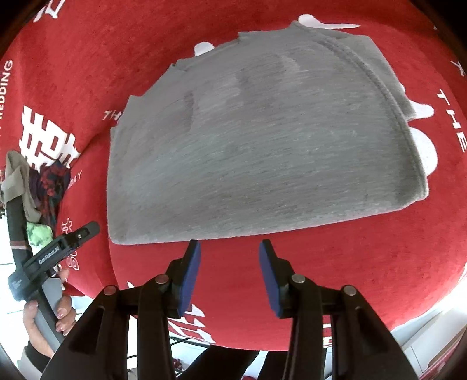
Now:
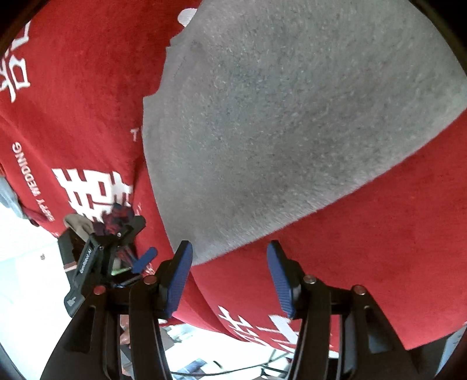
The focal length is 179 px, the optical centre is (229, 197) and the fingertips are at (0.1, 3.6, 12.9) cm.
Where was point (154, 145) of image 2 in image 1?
[122, 144]
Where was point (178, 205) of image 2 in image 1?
[126, 201]
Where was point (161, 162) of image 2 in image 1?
[123, 163]
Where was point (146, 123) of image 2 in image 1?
[124, 122]
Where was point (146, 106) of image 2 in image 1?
[129, 104]
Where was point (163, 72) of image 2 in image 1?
[156, 82]
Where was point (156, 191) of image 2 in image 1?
[109, 181]
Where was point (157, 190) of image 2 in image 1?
[110, 180]
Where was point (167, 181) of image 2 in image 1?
[122, 180]
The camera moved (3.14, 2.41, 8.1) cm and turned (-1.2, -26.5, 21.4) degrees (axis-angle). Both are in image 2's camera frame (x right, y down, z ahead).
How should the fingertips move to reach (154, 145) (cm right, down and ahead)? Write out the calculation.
Same point in image 1: (122, 144)
Lens distortion: too large to triangulate
Depth ≈ 20.6 cm
Right of the camera ≈ -9.4 cm
Down from the camera ≈ -6.6 cm
Offset = (right, down, depth) − fingertips = (-9.4, -6.6, 20.6) − (0.1, 3.6, 12.9) = (-9.5, -10.2, 7.7) cm
Between the fingers? no
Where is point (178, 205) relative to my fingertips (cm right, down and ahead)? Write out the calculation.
Same point in image 1: (126, 201)
Lens distortion: too large to triangulate
Depth ≈ 18.8 cm
Right of the camera ≈ -5.5 cm
Down from the camera ≈ 0.9 cm
Offset = (right, down, depth) − fingertips = (-5.5, 0.9, 18.8) − (0.1, 3.6, 12.9) = (-5.6, -2.7, 5.9) cm
Between the fingers? no
